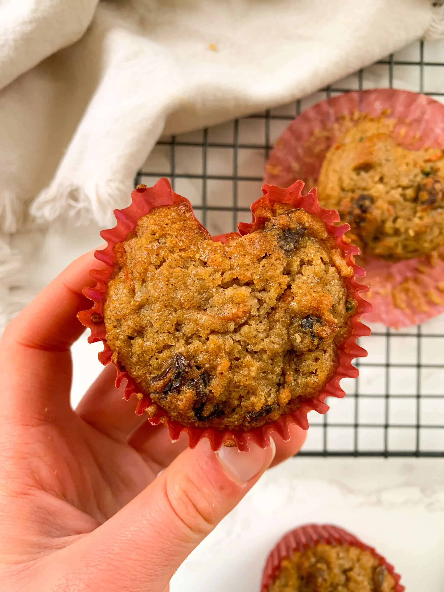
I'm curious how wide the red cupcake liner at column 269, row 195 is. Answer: roughly 0.07 m
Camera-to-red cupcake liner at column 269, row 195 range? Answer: It's 0.15 m away.
